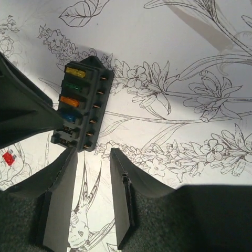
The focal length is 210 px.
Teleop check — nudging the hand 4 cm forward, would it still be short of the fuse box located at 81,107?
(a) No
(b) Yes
(b)
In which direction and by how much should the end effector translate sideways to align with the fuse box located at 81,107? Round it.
Left: 1 cm.
